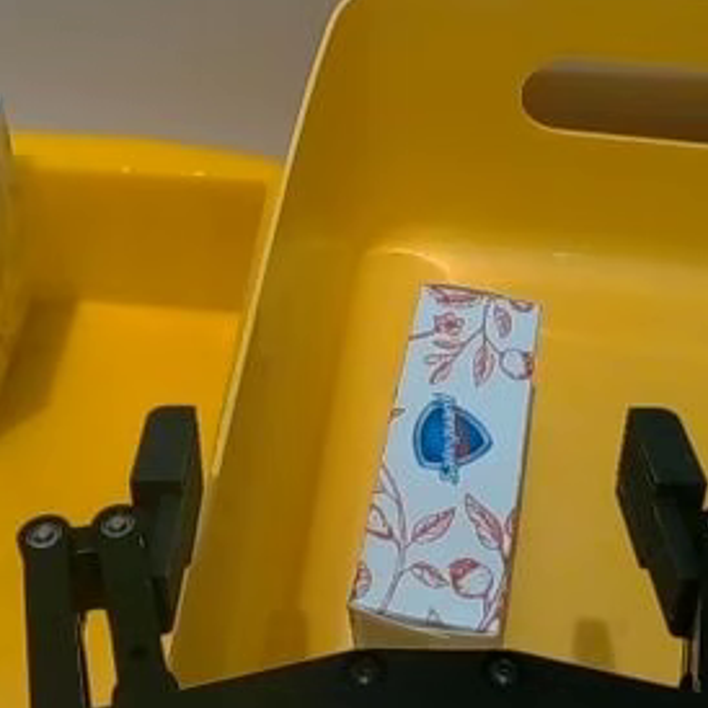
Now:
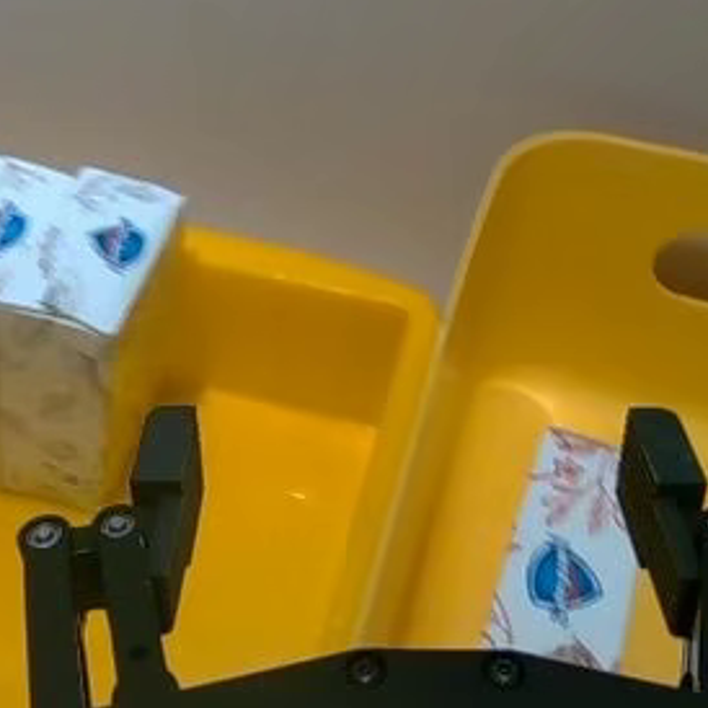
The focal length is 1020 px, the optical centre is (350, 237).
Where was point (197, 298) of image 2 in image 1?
[44, 206]
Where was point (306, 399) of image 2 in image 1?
[183, 295]
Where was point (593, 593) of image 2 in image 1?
[483, 446]
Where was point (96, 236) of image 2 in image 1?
out of view
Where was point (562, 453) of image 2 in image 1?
[441, 308]
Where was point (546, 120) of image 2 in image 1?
out of view
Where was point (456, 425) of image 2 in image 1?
[345, 298]
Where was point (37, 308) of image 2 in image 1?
out of view
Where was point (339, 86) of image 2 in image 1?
out of view
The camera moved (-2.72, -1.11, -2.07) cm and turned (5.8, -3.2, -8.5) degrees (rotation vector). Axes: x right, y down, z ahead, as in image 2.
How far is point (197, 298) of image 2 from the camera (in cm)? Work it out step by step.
Match in image 1: (44, 206)
Lens distortion: small
Corrected for the turn = (44, 206) rotated by (-5.8, 3.2, 8.5) degrees = (105, 269)
Parallax in x = 105 - 197 = -92 px
Pixels from centre = 105 - 350 = -245 px
Depth = (focal length * move right - pixels from centre * move ahead) / parallax = (1020 * (-2.72) - (-245) * (-2.07)) / (-92) = (-2774.4 - 507.15) / (-92) = -3281.55 / (-92) = 35.7 cm
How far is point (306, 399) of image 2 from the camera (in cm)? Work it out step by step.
Match in image 1: (183, 295)
Lens distortion: small
Corrected for the turn = (183, 295) rotated by (-5.8, 3.2, 8.5) degrees = (225, 377)
Parallax in x = 225 - 306 = -81 px
Pixels from centre = 225 - 350 = -125 px
Depth = (focal length * move right - pixels from centre * move ahead) / parallax = (1020 * (-2.72) - (-125) * (-2.07)) / (-81) = (-2774.4 - 258.75) / (-81) = -3033.15 / (-81) = 37.4 cm
